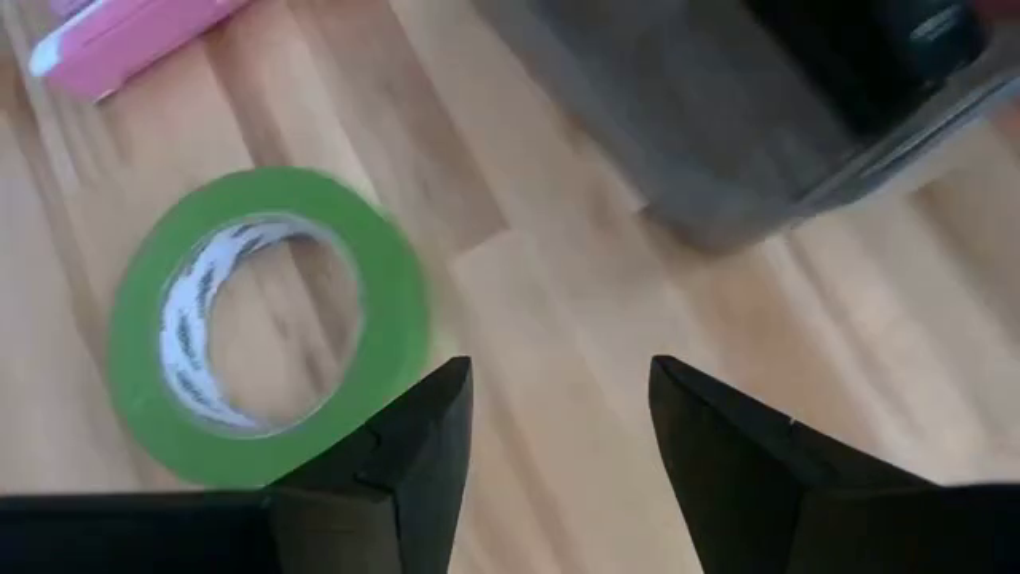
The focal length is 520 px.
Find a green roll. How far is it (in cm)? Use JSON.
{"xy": [260, 206], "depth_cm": 19.9}
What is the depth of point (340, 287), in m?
0.215
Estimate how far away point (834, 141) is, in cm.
20.1
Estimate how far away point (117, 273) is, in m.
0.228
